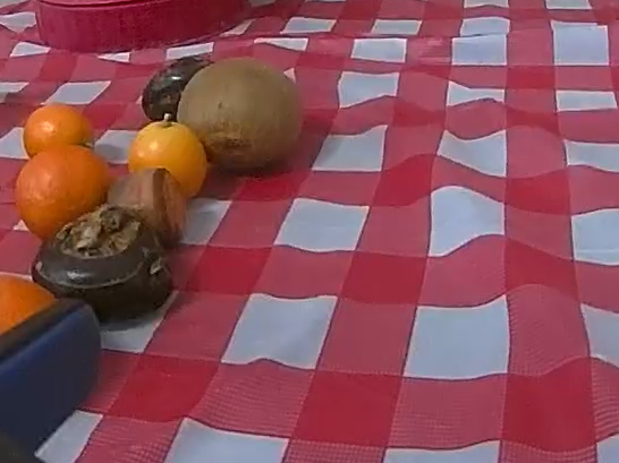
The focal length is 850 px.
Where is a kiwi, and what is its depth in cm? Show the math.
Pixel: (244, 111)
Opposite edges: (178, 113), (302, 113)
Size in pixels = 302 - 178 = 124 px
Actual size ≈ 5.2 cm
Depth = focal length × actual size / size in pixels = 850 × 5.2 / 124 = 35.6 cm
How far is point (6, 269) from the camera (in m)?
0.291
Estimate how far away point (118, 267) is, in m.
0.256
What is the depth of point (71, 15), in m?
0.504
